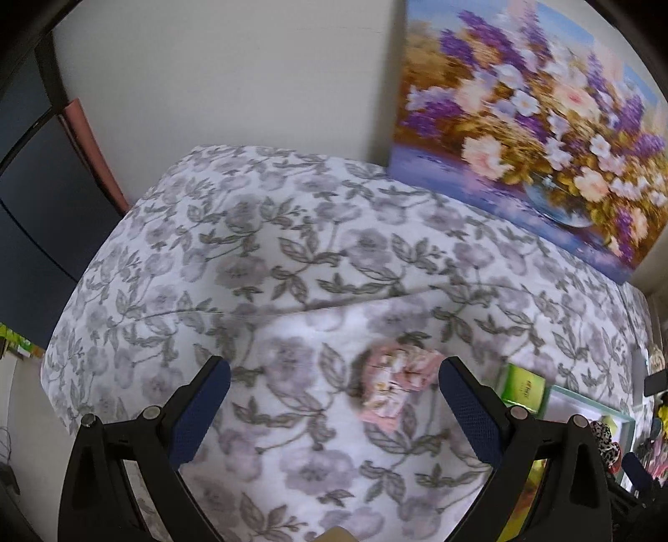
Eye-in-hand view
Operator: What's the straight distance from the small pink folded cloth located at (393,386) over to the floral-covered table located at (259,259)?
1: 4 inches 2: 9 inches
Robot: 2
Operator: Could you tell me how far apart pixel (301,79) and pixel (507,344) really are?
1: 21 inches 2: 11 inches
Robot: 1
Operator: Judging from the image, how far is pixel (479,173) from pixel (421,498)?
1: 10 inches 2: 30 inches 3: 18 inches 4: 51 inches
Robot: 3
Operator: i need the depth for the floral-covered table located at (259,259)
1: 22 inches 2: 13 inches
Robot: 2
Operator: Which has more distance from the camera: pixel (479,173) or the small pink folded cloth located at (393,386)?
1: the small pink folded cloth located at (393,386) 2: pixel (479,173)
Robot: 2
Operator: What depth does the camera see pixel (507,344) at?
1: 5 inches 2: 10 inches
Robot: 2
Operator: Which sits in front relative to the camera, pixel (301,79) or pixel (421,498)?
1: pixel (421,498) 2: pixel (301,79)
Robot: 1
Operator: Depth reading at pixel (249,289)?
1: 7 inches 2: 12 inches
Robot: 2
